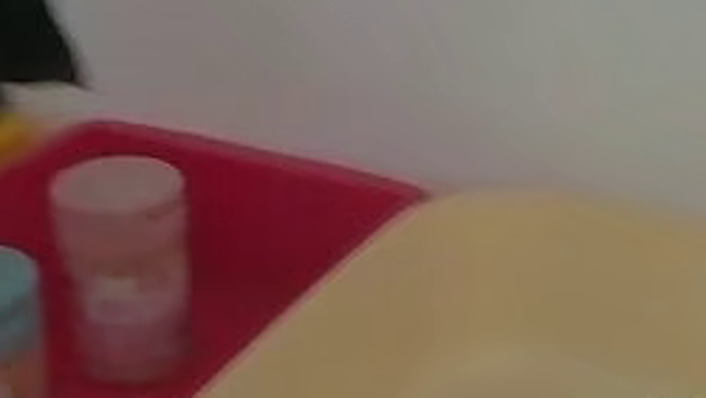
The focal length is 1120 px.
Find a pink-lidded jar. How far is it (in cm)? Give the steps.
Pixel: (120, 207)
Opposite edges: (117, 156), (126, 382)
Apparent size = sqrt((126 - 117)**2 + (382 - 156)**2) = 226 px
Actual size ~ 8.9 cm
Distance from the camera = focal length * actual size / apparent size = 1120 * 8.9 / 226 = 44.1 cm
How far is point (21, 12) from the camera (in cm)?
29.9
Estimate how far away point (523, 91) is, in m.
0.451
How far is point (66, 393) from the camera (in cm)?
43.5
